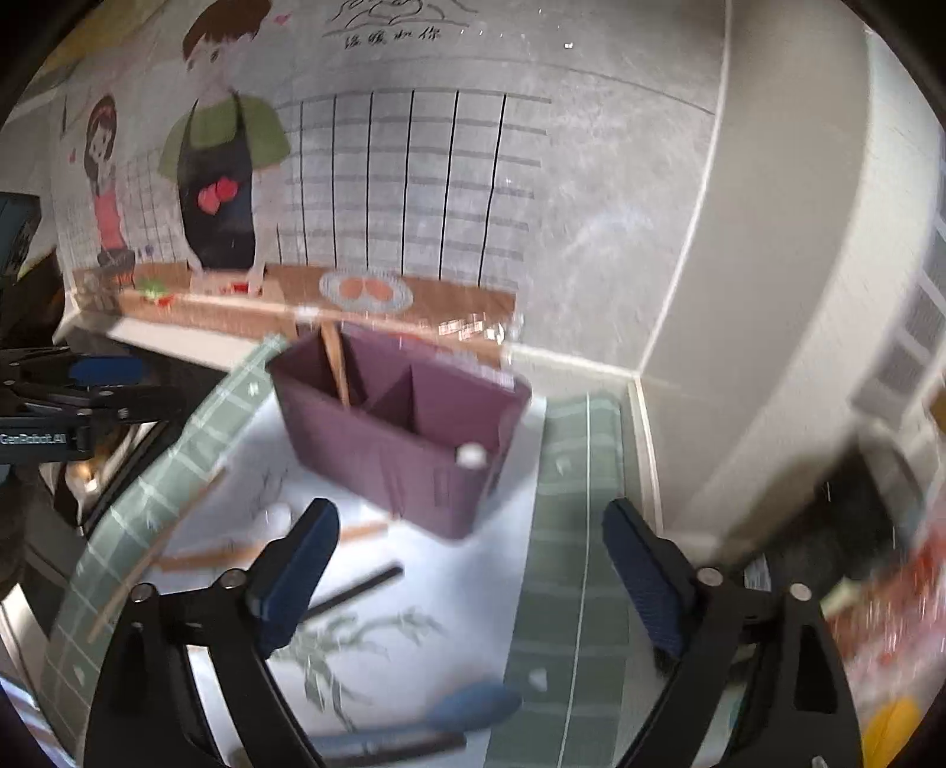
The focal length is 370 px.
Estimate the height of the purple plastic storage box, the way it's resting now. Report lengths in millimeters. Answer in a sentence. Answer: In this pose, the height of the purple plastic storage box is 104mm.
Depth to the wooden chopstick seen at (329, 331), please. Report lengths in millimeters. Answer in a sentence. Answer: The camera depth at the wooden chopstick seen at (329, 331) is 290mm.
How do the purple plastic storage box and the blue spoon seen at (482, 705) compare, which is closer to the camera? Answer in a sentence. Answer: In the comparison between the purple plastic storage box and the blue spoon seen at (482, 705), the closer to the camera is the blue spoon.
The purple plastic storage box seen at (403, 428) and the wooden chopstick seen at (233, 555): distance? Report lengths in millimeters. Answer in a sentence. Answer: Measured point to point, the purple plastic storage box seen at (403, 428) and the wooden chopstick seen at (233, 555) are 185mm apart.
